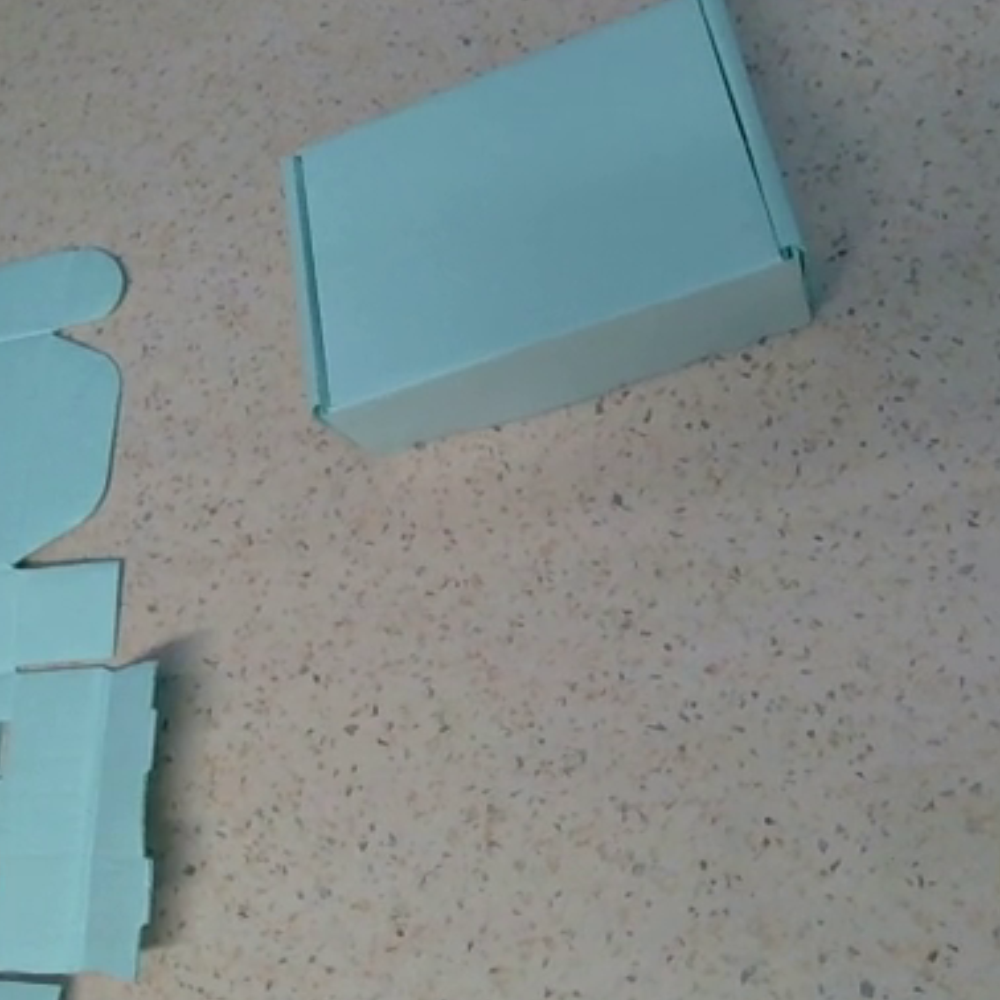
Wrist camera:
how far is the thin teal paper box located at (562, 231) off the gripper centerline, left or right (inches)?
0.9 inches right
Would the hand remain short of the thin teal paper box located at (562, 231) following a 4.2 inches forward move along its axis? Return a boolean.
true
